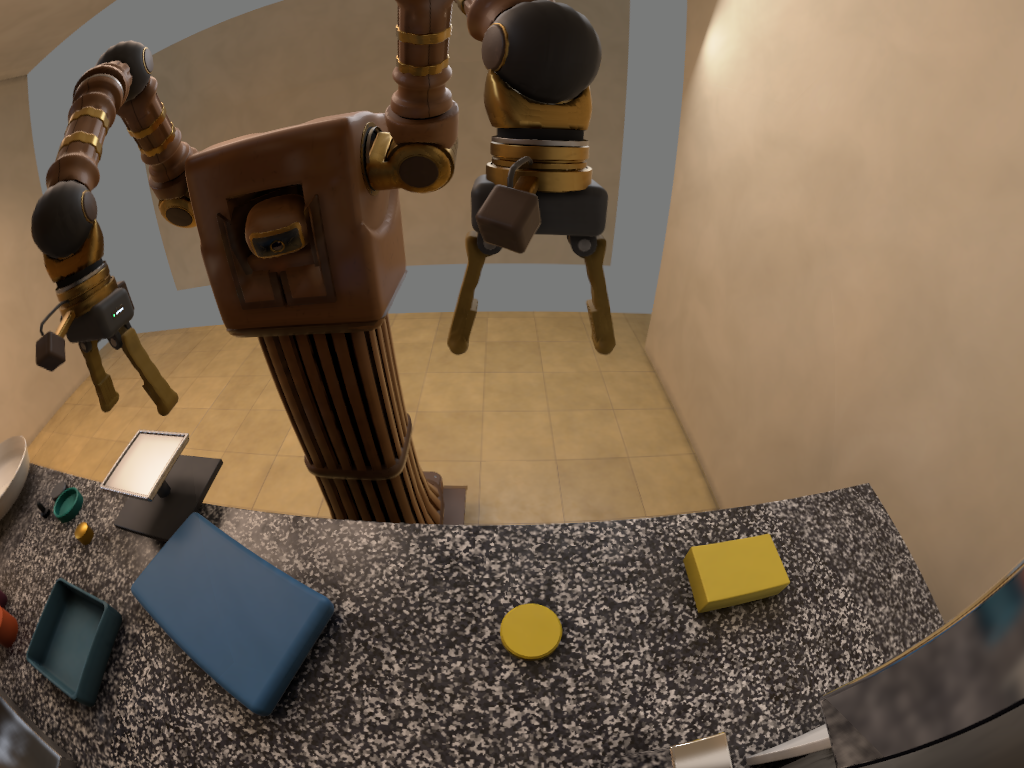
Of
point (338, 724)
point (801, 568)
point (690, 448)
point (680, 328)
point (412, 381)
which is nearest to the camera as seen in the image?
point (338, 724)

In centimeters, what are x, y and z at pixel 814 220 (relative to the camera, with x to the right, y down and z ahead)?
(88.1, -47.6, 90.7)

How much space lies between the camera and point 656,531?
0.447 metres

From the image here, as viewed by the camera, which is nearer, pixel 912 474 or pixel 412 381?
pixel 912 474

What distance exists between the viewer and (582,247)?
0.268m

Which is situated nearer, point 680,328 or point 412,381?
point 680,328

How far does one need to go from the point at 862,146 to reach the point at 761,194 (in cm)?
50.9

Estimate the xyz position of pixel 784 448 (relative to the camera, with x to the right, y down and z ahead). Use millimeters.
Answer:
(880, 208, 1118)

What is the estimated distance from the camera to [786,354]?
1.114 meters

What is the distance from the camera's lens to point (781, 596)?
35.8cm

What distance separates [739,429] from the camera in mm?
1408

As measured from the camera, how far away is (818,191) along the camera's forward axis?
0.862 meters

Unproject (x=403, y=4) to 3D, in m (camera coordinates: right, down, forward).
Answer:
(-0.123, -0.429, 0.313)

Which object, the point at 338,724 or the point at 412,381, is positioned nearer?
the point at 338,724

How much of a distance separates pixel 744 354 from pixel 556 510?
941 mm

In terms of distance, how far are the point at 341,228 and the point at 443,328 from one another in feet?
7.075

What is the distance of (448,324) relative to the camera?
2.730 metres

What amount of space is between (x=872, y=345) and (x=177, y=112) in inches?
202.06

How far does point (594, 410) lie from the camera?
2.037 m

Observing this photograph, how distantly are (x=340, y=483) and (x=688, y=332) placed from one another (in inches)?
65.26

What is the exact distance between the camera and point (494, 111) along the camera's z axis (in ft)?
0.676

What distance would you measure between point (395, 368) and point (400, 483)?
28.2 cm

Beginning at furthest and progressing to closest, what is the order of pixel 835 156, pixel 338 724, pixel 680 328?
pixel 680 328 > pixel 835 156 > pixel 338 724
